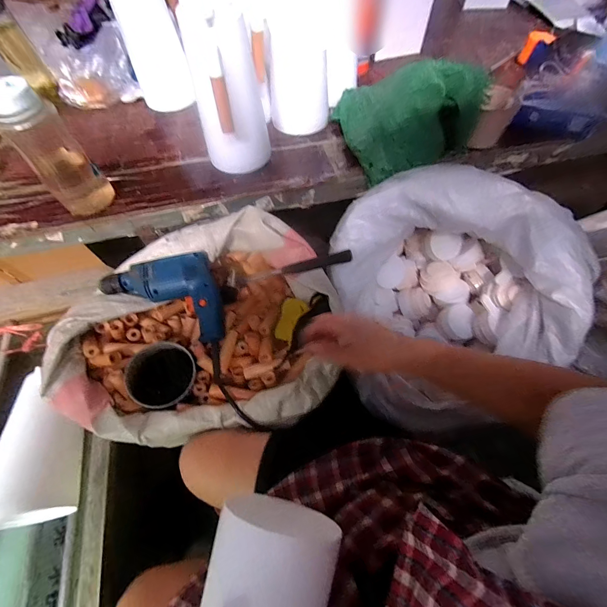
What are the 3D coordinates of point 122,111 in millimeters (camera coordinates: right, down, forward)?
(-454, -482, 744)

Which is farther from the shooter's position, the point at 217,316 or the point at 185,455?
the point at 217,316

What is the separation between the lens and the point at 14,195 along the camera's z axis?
59.3cm

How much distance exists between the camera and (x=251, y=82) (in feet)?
1.732

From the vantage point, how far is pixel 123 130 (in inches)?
27.36

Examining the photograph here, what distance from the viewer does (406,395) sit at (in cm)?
56.0

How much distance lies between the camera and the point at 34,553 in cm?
48.8

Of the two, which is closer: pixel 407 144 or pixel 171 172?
pixel 407 144

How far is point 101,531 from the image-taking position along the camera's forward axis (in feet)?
1.432

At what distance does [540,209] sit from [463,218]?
0.395 ft

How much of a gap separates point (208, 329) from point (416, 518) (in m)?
0.394

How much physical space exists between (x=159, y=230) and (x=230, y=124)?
0.840 feet

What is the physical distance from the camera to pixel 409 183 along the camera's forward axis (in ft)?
1.658

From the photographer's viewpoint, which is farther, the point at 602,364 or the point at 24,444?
the point at 602,364

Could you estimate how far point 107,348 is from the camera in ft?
1.705

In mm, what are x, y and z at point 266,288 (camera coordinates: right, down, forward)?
(-78, -31, 622)

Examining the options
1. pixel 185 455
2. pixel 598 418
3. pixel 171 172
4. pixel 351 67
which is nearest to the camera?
pixel 598 418

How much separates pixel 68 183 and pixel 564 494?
2.421 feet

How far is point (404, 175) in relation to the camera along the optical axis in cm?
53.0

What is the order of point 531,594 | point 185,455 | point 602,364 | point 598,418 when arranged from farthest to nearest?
1. point 602,364
2. point 185,455
3. point 598,418
4. point 531,594

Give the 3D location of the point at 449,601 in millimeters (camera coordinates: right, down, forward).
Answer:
(101, 206, 205)

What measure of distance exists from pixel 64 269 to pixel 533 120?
1.344 metres

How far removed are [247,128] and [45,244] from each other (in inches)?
17.88
